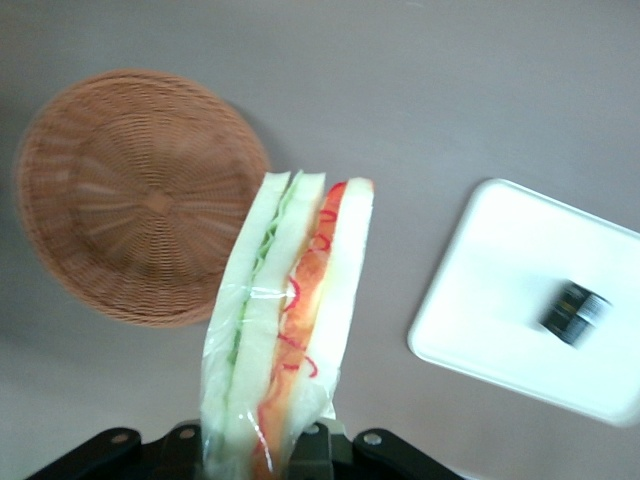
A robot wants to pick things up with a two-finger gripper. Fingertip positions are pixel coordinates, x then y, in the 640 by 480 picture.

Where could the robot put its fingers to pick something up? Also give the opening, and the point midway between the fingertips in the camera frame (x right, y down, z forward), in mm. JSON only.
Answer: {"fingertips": [[545, 334], [592, 285]], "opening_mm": 88, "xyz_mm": [331, 88, 518]}

